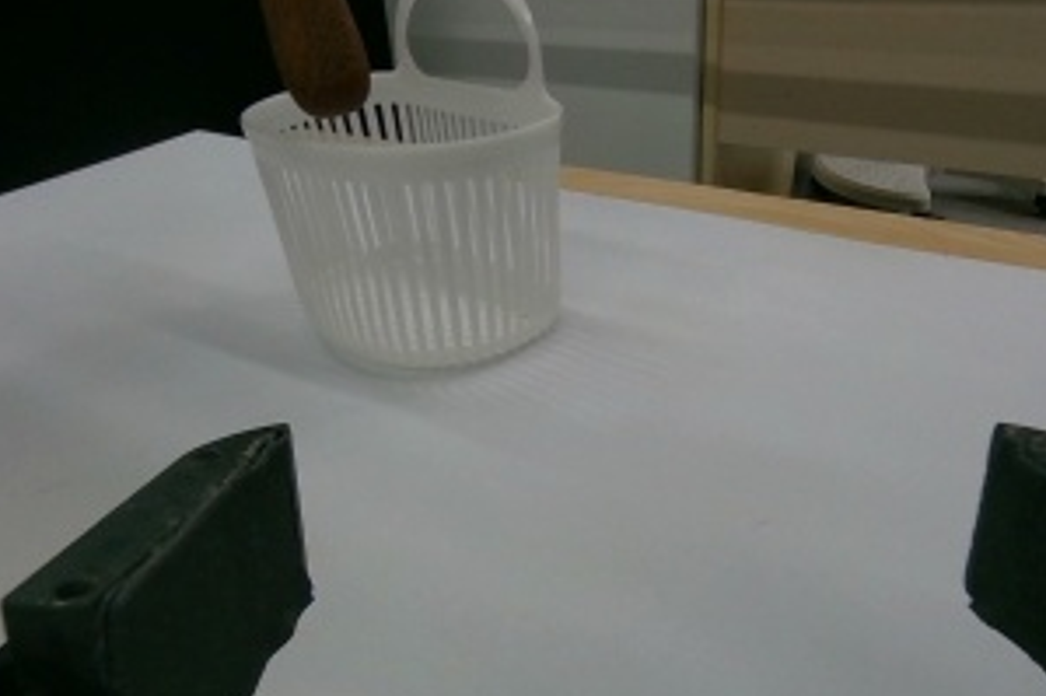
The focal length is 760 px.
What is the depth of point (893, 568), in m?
0.223
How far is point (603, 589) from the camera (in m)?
0.222
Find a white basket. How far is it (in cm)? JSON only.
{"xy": [414, 183], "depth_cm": 26.7}
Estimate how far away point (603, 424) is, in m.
0.287
